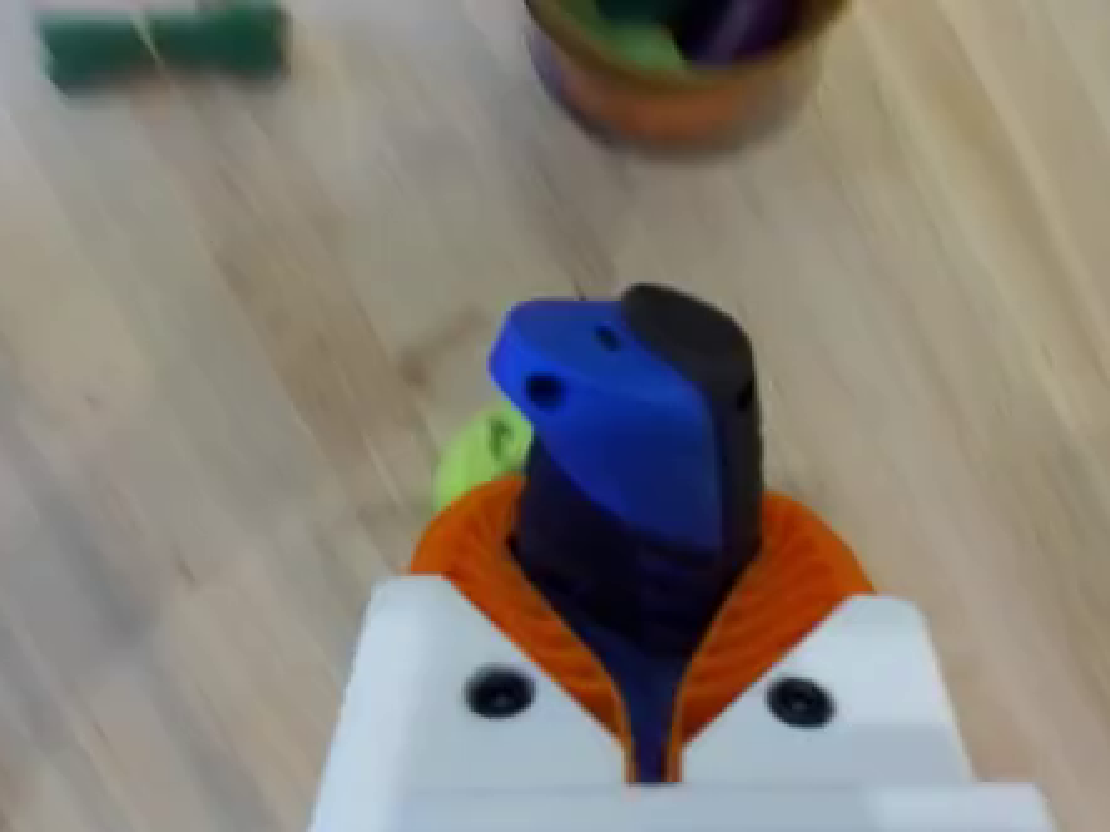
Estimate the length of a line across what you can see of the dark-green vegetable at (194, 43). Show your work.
Physical size ≈ 10.3 cm
Edges: (45, 53), (286, 38)
Apparent size = √((286 − 45)² + (53 − 38)²) = 241 px
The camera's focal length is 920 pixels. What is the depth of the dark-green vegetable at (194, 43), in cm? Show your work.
Distance = focal length × physical size ÷ apparent size = 920 × 10.3 ÷ 241 = 39.3 cm
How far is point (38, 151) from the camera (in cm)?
41.3
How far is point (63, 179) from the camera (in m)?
0.414
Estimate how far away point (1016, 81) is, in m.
0.490
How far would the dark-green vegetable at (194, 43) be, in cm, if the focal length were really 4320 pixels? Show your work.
Distance = focal length × physical size ÷ apparent size = 4320 × 10.3 ÷ 241 = 184.6 cm
